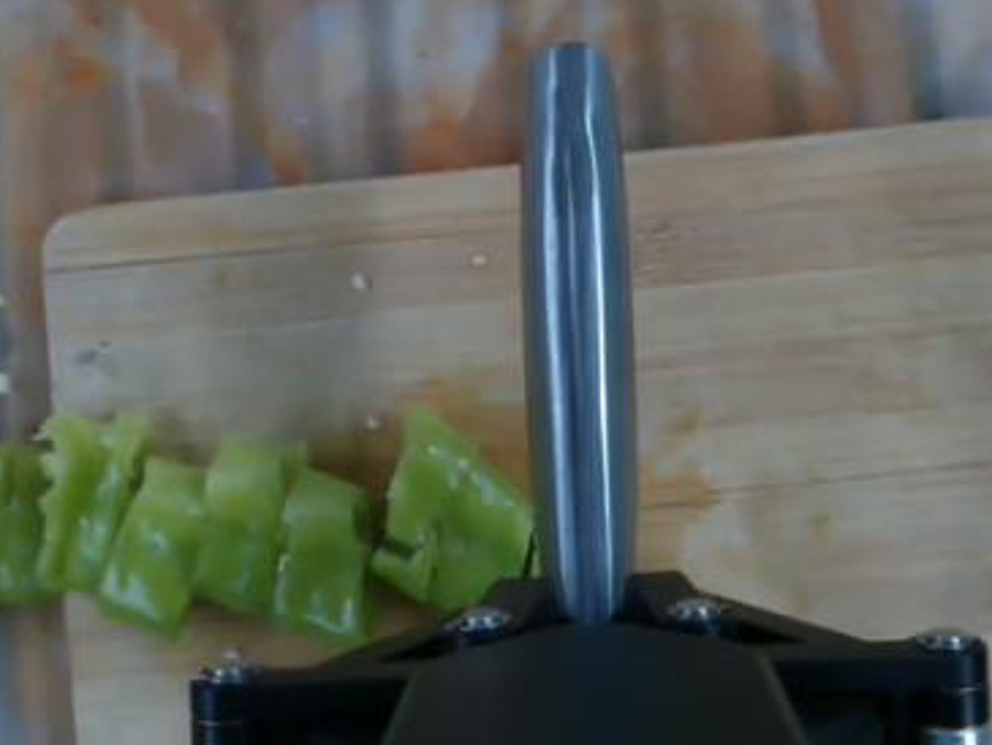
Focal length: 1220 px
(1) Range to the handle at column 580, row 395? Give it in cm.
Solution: That's 14.9 cm.
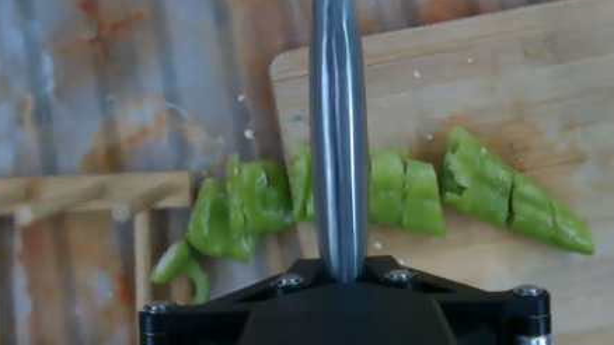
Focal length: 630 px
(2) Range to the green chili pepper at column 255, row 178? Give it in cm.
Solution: That's 38.1 cm.
